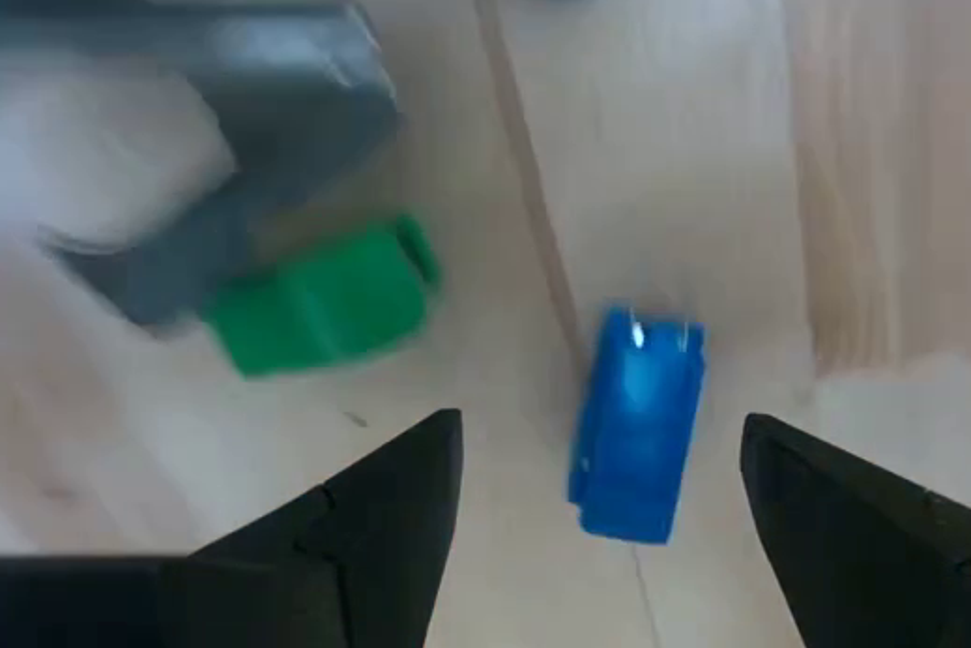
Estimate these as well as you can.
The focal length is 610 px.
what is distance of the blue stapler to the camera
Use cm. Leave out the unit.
10.6
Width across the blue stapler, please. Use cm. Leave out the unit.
2.0
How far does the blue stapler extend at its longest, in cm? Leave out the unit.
4.0
